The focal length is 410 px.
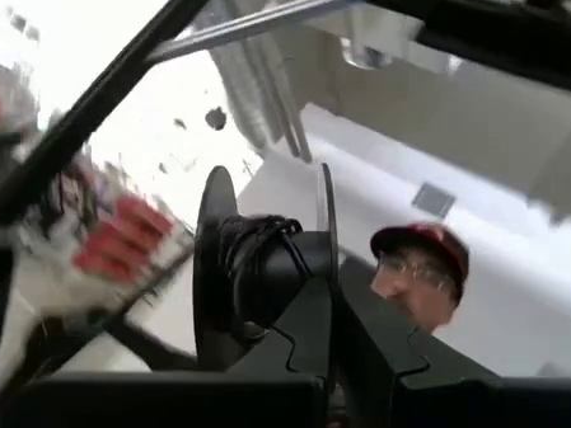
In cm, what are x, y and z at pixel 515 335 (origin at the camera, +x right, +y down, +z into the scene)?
(157.8, 83.8, 278.1)

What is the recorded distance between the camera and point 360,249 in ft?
10.840

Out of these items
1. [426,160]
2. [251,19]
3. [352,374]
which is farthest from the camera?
[426,160]

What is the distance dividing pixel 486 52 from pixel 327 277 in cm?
47.6

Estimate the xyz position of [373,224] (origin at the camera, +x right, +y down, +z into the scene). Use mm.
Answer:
(715, 84, 3360)

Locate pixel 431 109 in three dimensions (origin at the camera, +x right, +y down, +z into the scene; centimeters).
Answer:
(103.9, -74.1, 292.9)

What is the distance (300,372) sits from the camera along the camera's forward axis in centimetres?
5.8

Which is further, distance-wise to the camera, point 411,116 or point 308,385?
point 411,116

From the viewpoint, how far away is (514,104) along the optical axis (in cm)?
244.4

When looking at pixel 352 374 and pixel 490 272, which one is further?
pixel 490 272

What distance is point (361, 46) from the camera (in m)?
2.022

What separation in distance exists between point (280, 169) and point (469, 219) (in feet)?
5.415

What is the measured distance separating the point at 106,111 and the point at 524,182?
306.2 cm

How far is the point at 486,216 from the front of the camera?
312.9cm

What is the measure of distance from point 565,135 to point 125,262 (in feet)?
15.032

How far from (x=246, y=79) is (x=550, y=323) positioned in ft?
9.653

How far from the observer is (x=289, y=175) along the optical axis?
3723mm

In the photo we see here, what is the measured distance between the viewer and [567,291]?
279.6 centimetres

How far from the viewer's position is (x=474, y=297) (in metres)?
2.942

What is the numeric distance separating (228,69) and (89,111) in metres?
3.013

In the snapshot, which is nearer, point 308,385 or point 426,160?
point 308,385

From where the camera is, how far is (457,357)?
0.203ft

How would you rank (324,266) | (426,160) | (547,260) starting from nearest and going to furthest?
(324,266), (547,260), (426,160)
